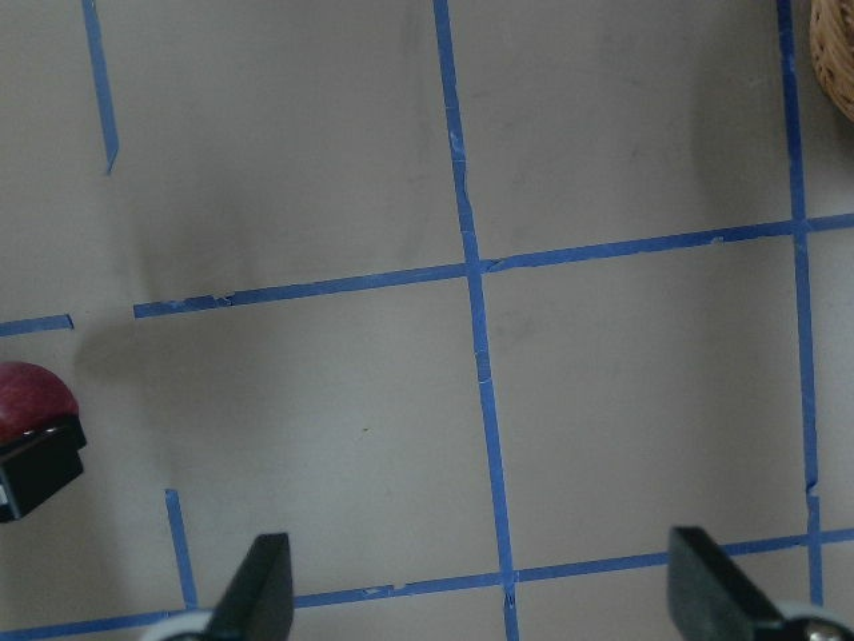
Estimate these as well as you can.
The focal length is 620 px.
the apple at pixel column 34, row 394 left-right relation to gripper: Left.
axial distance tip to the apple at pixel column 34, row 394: 22 cm.
